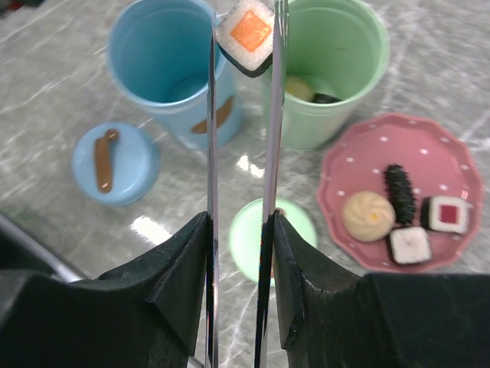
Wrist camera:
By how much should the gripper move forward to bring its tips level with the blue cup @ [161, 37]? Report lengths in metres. 0.228 metres forward.
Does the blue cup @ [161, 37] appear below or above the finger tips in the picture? The blue cup @ [161, 37] appears above the finger tips in the picture.
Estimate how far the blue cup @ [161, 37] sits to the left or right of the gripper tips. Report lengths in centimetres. About 8.9 centimetres left.
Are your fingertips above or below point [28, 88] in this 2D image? In the 2D image, the fingertips are below point [28, 88].
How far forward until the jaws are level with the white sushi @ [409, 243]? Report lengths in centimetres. Still 8.6 centimetres.
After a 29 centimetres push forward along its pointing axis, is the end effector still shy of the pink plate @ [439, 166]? No
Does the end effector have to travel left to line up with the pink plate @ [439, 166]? No
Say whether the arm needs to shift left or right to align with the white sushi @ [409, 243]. Right, I think.
